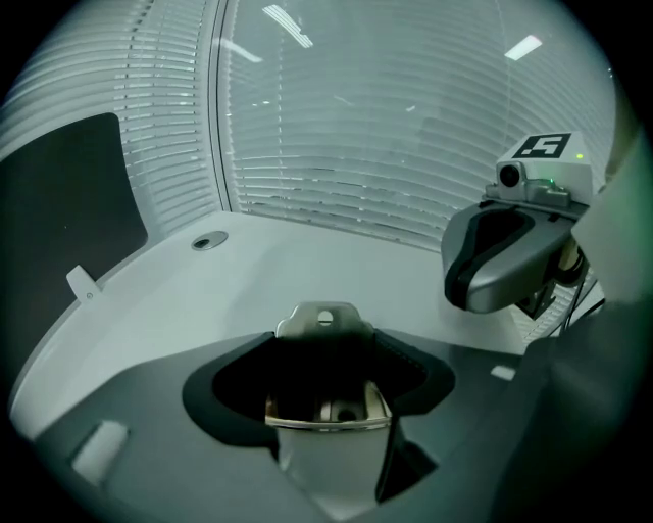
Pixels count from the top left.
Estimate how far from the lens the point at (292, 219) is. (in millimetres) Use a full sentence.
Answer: The distance from the camera to the point at (292, 219) is 377 mm.
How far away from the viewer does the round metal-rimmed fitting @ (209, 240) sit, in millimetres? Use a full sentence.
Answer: In this image, the depth of the round metal-rimmed fitting @ (209, 240) is roughly 253 mm.
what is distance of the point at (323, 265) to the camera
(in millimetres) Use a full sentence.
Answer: Measured from the camera, the point at (323, 265) is 204 mm away.
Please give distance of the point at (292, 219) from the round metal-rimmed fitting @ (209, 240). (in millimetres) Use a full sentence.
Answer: Measured point to point, the point at (292, 219) and the round metal-rimmed fitting @ (209, 240) are 197 mm apart.
